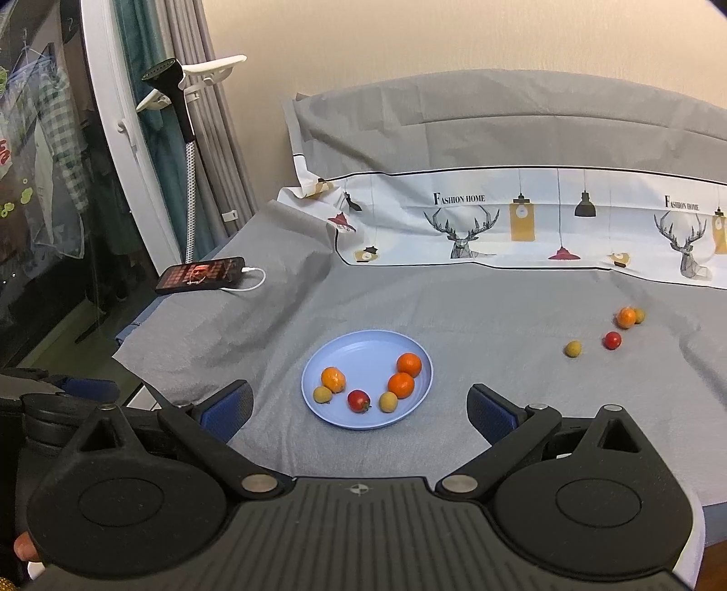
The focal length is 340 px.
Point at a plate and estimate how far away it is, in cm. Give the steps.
Position in the image: (367, 356)
Opposite edges: (301, 379), (431, 379)
Span in pixels = 431 - 301 = 130 px
Real span ~ 19.3 cm
Depth = focal length * real span / span in pixels = 340 * 19.3 / 130 = 50.5 cm
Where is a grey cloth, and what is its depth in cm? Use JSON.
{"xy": [498, 329], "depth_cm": 54.4}
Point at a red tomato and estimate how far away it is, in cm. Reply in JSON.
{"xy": [359, 401], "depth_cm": 44.9}
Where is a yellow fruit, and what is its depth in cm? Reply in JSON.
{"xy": [387, 403], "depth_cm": 44.5}
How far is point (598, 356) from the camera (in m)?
0.444
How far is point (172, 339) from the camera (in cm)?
42.1
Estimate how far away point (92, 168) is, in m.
1.144
